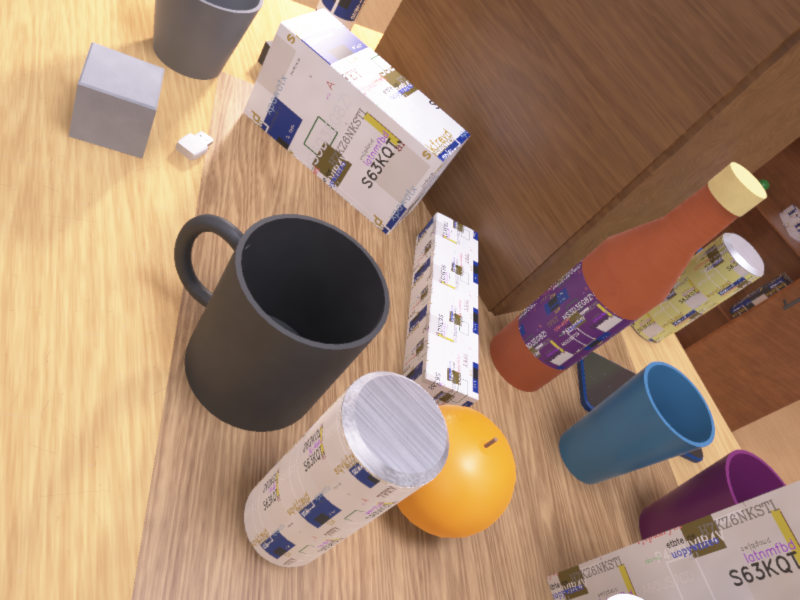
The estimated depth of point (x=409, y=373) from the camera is 44.2cm.
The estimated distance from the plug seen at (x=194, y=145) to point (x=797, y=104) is 45.2cm.
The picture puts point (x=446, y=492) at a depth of 34.0cm.
